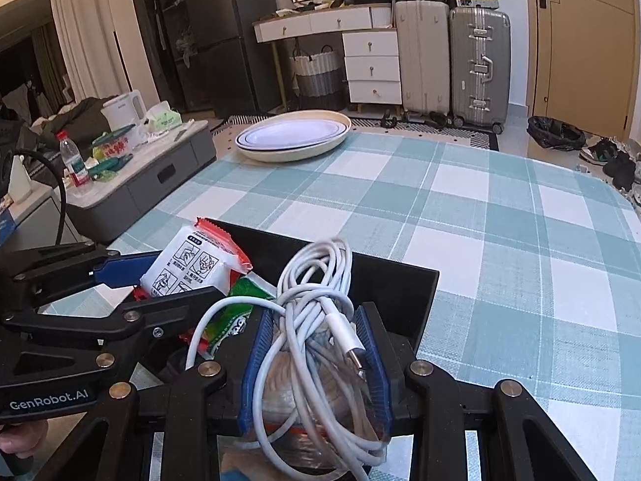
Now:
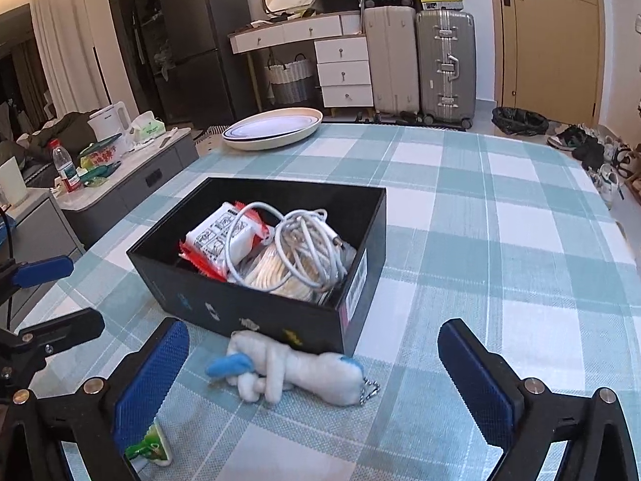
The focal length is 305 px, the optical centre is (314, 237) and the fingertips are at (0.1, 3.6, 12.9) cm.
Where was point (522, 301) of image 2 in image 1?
[571, 401]
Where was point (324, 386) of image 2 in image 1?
out of view
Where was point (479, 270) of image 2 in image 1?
[529, 359]
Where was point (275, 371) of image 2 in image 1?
out of view
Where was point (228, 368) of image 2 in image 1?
out of view
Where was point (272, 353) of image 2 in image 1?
out of view
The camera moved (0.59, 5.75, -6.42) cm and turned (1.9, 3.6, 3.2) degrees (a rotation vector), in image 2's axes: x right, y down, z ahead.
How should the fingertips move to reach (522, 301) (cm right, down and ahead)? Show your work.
In image 1: (571, 401)
Lens distortion: too large to triangulate
Depth by eye ≈ 20.5 cm
Right of the camera ≈ 17.2 cm
Down from the camera ≈ 5.3 cm
From the fingertips = (right, down, depth) - fingertips = (17.2, 5.3, 20.5) - (0.1, 3.6, 12.9) = (17.1, 1.7, 7.6) cm
Would the fingertips close on that exact spot? no
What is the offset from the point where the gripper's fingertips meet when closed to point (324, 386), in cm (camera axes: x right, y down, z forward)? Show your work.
In image 1: out of view, so can't triangulate
Depth by eye ≈ 16.0 cm
Right of the camera ≈ 0.6 cm
Down from the camera ≈ 8.5 cm
From the fingertips = (right, down, depth) - fingertips = (0.6, 8.5, 16.0) - (0.1, 3.6, 12.9) = (0.5, 4.9, 3.1) cm
Would the fingertips close on that exact spot? no
